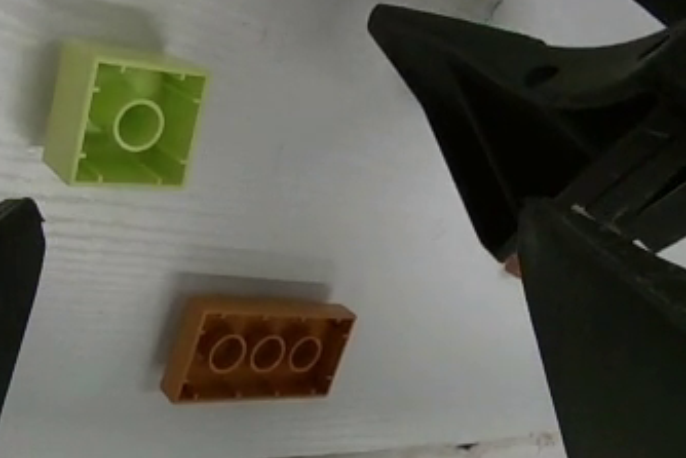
<question>How far ahead along the tool axis is the upturned yellow-green lego near (128, 118) from the TCP?
a) 0.9 inches
b) 1.8 inches</question>
<answer>b</answer>
<question>How far ahead along the tool axis is the upturned orange-brown lego near (257, 350) from the TCP?
a) 0.5 inches
b) 1.9 inches
c) 0.9 inches</question>
<answer>c</answer>
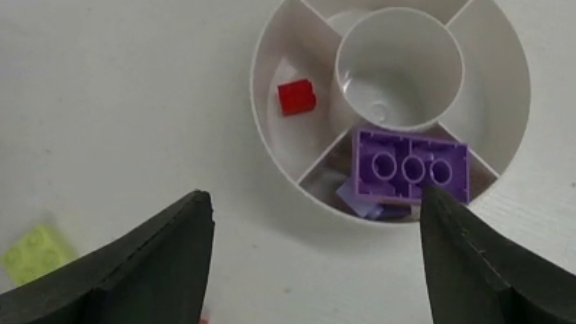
<question>How far ahead along the tool axis is the tiny red brick near (295, 97) from the TCP?
a) 6.1 inches
b) 3.2 inches
c) 11.7 inches
d) 1.7 inches</question>
<answer>a</answer>
<question>How far ahead along the tool axis is the purple brick near (410, 167) from the TCP?
a) 5.6 inches
b) 3.2 inches</question>
<answer>b</answer>
